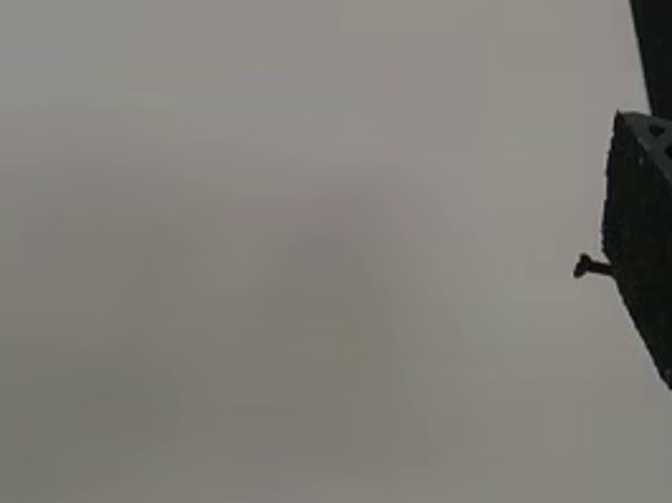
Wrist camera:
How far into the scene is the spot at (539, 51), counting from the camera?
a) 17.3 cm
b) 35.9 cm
b) 35.9 cm
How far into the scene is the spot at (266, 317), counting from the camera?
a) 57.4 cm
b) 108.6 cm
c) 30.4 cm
c) 30.4 cm
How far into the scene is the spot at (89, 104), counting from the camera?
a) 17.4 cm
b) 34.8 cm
b) 34.8 cm
